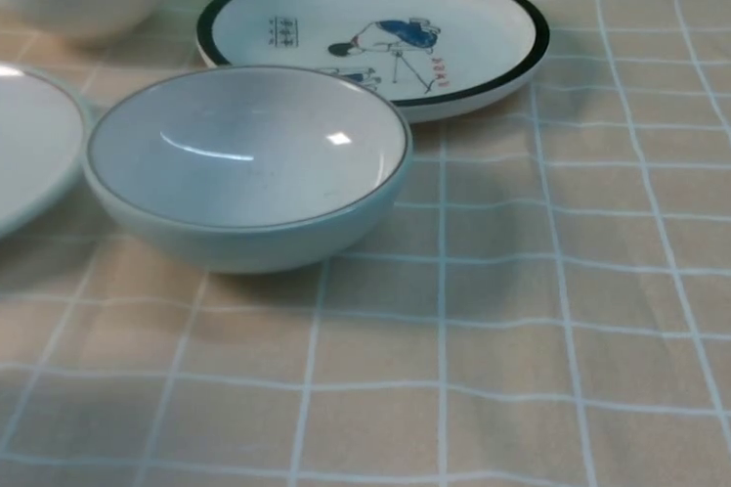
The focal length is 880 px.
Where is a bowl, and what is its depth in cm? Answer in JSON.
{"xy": [248, 158], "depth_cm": 40.0}
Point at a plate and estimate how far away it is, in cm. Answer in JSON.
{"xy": [426, 33], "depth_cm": 51.4}
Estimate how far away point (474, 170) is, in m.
0.418
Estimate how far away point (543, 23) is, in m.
0.481
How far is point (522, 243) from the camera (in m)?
0.377
